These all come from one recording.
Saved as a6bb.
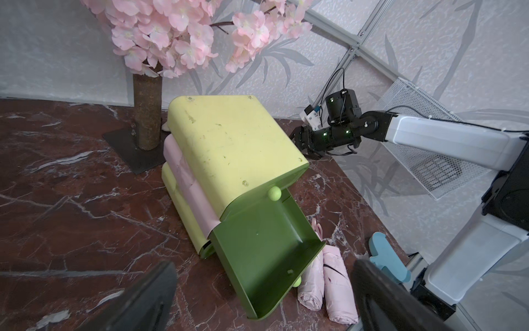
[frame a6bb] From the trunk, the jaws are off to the right as seen in the photo.
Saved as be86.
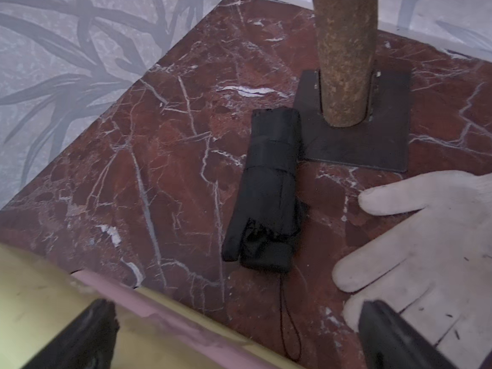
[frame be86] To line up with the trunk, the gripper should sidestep right.
